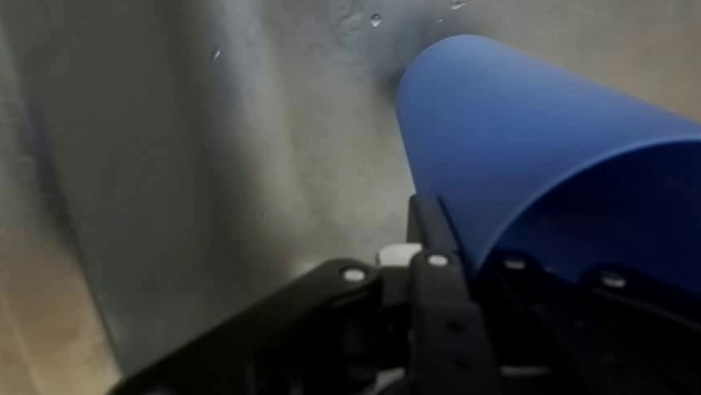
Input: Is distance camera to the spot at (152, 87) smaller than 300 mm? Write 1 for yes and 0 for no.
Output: 1
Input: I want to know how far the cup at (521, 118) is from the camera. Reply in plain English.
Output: Roughly 148 mm from the viewpoint.
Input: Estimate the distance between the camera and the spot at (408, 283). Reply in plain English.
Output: 127 mm.
